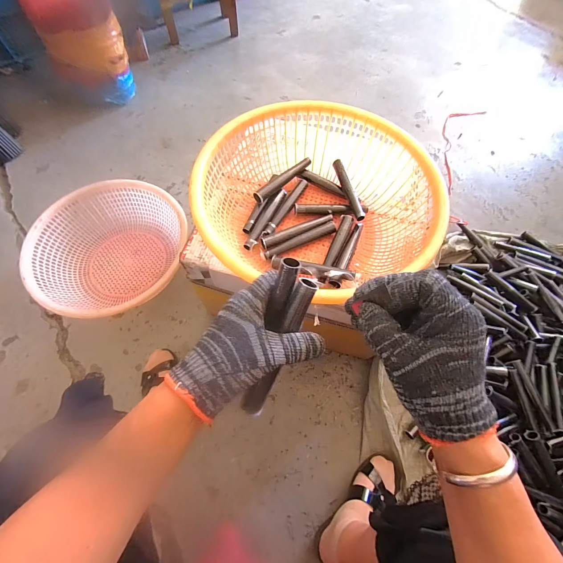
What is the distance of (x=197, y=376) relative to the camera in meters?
0.211

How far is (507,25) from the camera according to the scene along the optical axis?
4.722 feet

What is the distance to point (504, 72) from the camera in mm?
1293

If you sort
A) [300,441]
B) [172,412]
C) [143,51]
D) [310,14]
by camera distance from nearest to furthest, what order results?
1. [172,412]
2. [300,441]
3. [143,51]
4. [310,14]

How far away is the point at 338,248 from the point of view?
52.0 centimetres

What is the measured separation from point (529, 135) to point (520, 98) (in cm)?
22.3

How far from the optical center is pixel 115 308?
0.672m

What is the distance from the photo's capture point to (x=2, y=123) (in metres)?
0.982

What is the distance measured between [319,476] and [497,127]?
1431 mm

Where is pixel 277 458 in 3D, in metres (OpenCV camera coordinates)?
(-0.010, 0.410, 0.648)

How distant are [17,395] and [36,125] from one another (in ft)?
3.194

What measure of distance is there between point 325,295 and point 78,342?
0.725 m

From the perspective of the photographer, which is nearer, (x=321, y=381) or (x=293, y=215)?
(x=293, y=215)

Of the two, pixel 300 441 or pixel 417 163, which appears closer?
pixel 417 163

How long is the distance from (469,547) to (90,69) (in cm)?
149.2

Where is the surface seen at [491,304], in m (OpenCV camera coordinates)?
(0.548, 0.060, 0.734)

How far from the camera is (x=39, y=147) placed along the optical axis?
1.018 meters

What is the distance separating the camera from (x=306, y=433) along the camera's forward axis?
67.2 centimetres

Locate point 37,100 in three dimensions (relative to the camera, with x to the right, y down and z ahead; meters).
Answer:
(-0.950, -0.702, 1.092)

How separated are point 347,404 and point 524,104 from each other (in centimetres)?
146.0

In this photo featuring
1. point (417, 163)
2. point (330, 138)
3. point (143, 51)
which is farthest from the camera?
point (143, 51)

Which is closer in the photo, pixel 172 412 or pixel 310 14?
pixel 172 412

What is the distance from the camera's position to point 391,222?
0.552 m
